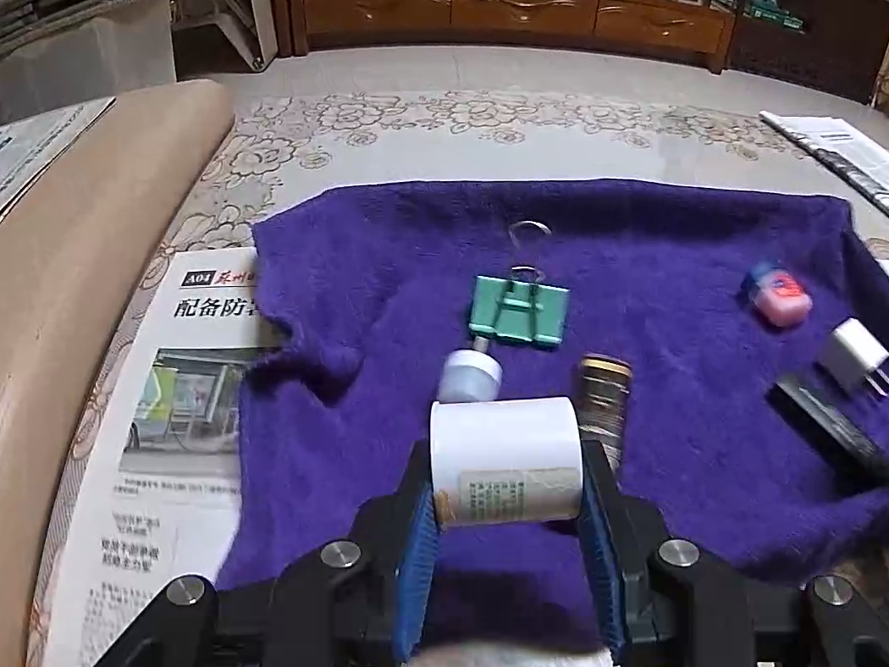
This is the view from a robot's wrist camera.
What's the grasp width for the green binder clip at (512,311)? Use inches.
Something like 1.7 inches.
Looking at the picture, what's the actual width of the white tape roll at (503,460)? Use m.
I'd estimate 0.030 meters.
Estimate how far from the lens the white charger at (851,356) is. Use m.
Approximately 0.223 meters.
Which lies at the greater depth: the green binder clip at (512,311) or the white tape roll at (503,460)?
That would be the green binder clip.
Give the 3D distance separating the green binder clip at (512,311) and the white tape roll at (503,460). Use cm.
My estimate is 13.9 centimeters.
